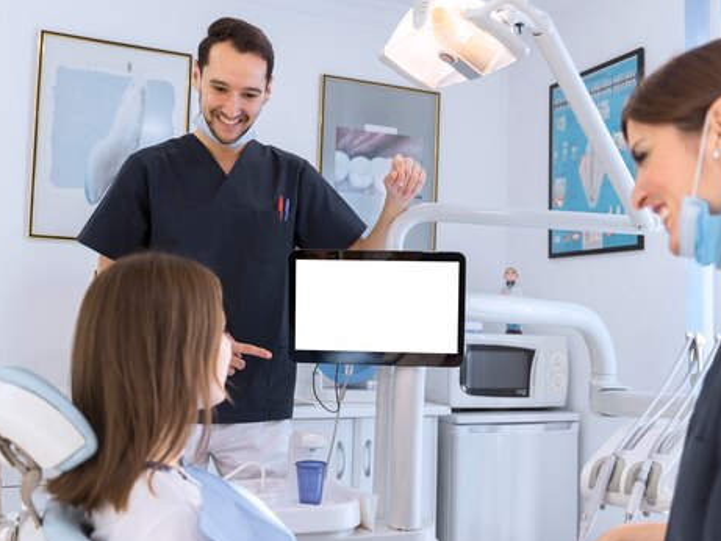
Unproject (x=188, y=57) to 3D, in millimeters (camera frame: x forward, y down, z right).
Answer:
(3079, -794, -639)

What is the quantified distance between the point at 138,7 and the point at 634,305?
2.07 metres

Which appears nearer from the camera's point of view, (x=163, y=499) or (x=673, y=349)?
(x=163, y=499)

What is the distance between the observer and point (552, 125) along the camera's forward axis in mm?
3287

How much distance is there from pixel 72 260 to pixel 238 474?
61.8 inches

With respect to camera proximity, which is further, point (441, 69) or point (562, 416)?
point (562, 416)

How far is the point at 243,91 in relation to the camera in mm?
1694

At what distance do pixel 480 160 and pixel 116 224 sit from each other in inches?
84.0

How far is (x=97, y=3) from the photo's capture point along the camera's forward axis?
9.71ft

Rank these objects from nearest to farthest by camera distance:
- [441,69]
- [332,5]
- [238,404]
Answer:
[441,69] → [238,404] → [332,5]

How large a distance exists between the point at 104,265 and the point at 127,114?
132 cm

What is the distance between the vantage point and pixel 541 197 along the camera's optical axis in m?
3.34

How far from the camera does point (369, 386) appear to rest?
3.14 meters

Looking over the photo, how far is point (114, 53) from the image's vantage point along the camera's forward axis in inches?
117

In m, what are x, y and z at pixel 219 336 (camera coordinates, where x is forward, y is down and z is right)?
(1.04, 0.08, -0.18)

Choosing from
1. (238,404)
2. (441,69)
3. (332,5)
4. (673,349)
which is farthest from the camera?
(332,5)

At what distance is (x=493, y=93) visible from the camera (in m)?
3.64

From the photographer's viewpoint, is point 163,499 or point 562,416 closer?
point 163,499

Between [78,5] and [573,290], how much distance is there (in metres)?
2.09

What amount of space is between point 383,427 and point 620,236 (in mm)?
1771

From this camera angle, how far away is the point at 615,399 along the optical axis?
1.46m

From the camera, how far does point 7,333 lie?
2.82 meters

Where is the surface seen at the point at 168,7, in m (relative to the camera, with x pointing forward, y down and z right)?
(3.06, -0.98, -0.71)
